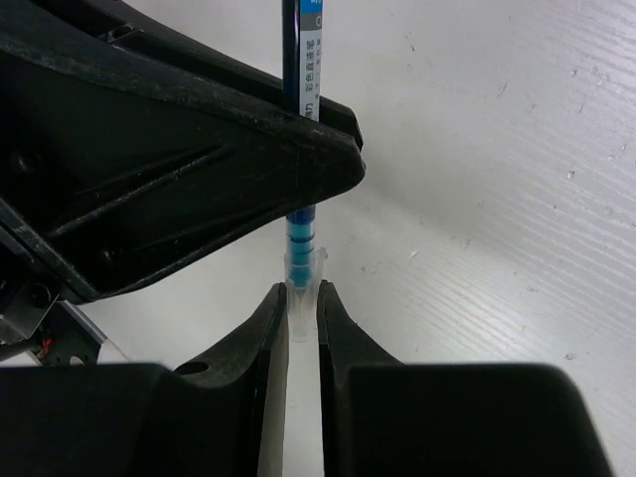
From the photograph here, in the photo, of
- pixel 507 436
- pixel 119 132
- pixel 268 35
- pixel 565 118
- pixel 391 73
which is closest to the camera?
pixel 507 436

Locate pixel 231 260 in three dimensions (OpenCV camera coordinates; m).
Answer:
(-0.060, 0.013, 0.267)

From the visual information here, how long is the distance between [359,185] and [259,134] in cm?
11.5

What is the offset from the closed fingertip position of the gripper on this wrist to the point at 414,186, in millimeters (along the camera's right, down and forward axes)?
(52, -46, 44)

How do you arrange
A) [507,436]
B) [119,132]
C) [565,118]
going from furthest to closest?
[565,118] > [119,132] > [507,436]

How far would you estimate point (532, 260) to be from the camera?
0.574 ft

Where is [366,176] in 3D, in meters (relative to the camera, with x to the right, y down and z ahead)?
(0.024, -0.034, 0.204)

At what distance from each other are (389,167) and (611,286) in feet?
0.36

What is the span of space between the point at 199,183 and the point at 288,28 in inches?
1.74

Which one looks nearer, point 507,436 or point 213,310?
point 507,436

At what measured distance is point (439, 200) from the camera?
189 millimetres

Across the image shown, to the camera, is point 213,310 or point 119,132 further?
point 213,310

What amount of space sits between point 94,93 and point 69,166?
0.82 inches

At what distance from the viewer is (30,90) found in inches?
3.34

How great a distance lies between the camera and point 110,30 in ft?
0.33

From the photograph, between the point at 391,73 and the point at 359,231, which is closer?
the point at 391,73

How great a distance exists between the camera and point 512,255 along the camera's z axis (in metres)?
0.18

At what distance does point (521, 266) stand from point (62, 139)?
0.18 m

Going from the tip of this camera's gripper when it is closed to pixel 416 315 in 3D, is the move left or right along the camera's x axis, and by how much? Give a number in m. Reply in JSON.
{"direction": "right", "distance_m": 0.057}

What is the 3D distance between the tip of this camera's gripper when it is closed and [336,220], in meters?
0.08

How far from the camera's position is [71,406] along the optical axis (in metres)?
0.03

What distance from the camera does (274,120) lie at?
9.8 centimetres

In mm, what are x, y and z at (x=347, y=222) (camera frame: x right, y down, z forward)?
(15, -11, 216)

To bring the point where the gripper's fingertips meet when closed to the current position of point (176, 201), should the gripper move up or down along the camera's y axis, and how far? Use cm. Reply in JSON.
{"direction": "up", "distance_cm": 3.0}

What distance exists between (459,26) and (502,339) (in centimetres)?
14.5

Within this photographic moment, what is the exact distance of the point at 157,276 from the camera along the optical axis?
11.1 cm

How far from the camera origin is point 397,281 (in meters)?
0.21
